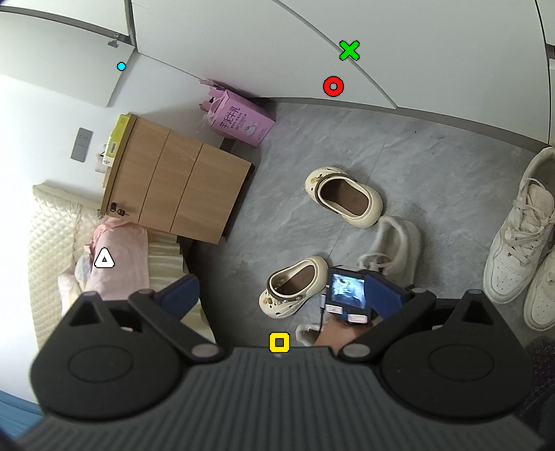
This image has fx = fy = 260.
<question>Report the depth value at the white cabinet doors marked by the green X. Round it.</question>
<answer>~0.37 meters</answer>
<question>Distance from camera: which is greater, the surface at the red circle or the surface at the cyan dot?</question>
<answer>The surface at the cyan dot</answer>
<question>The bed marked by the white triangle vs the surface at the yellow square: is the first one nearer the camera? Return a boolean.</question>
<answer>False</answer>
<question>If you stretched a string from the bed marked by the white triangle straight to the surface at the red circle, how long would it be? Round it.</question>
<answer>~1.01 meters</answer>
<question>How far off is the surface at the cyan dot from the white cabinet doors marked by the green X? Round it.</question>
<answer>~1.19 meters</answer>
